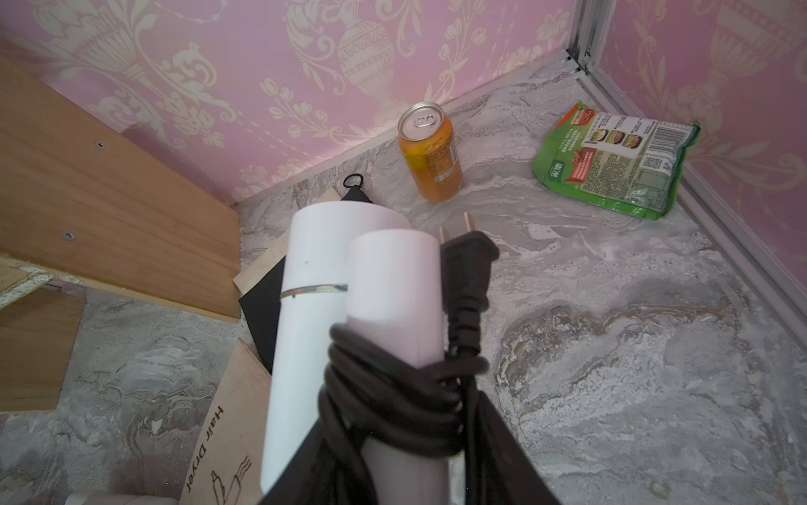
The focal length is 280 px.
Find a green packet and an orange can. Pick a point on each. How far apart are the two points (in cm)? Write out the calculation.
Green packet: pixel (609, 160), depth: about 32.8 cm
Orange can: pixel (427, 144), depth: about 30.9 cm
Gap in the image plane: about 21.4 cm
Depth gap = 32.8 - 30.9 = 1.9 cm
Distance = sqrt(gap in the image plane^2 + depth gap^2) = sqrt(21.4^2 + 1.9^2) = 21.5 cm
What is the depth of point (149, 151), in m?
0.45
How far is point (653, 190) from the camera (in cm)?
30.3
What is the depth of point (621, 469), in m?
0.24
